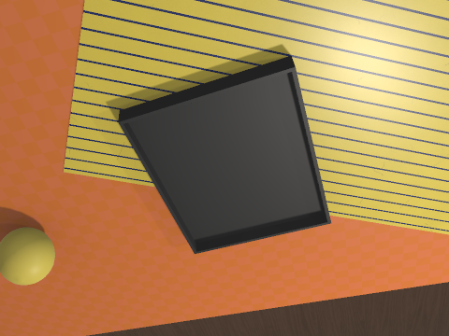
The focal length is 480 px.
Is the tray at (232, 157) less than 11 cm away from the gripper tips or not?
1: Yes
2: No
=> 2
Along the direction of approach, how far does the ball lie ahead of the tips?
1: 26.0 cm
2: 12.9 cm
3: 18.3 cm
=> 2
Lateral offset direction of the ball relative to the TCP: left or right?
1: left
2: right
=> 1
